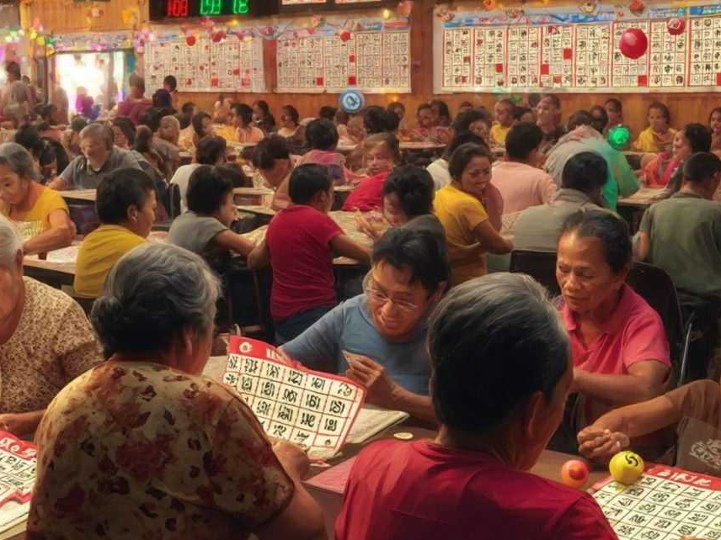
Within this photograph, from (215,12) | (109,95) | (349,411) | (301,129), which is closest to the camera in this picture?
(349,411)

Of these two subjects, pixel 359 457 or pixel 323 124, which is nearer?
pixel 359 457

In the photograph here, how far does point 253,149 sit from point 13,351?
231 inches

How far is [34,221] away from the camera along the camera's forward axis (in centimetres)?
554

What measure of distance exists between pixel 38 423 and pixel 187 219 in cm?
256

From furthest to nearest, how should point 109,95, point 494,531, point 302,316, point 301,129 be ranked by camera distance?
point 109,95 > point 301,129 > point 302,316 > point 494,531

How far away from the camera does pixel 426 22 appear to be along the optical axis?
434 inches

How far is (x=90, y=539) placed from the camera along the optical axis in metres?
1.82

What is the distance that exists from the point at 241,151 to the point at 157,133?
959mm

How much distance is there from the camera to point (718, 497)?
2.39 metres

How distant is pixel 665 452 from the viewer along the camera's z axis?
9.94 feet

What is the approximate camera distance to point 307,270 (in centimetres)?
486

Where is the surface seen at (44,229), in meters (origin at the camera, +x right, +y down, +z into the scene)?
(-1.60, -0.20, 5.50)

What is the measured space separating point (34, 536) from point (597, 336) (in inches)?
71.5

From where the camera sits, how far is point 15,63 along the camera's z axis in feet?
51.0

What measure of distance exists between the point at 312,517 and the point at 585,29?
852 cm

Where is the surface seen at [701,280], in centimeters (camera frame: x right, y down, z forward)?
(156, 4, 530)

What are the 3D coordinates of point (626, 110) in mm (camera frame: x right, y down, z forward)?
(2273, -1381, 9762)

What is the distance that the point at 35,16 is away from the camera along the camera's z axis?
15.9m

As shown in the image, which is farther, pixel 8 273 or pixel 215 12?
pixel 215 12

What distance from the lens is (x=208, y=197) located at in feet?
16.9

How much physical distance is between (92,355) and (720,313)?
356cm

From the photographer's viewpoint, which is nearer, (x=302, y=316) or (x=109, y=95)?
(x=302, y=316)
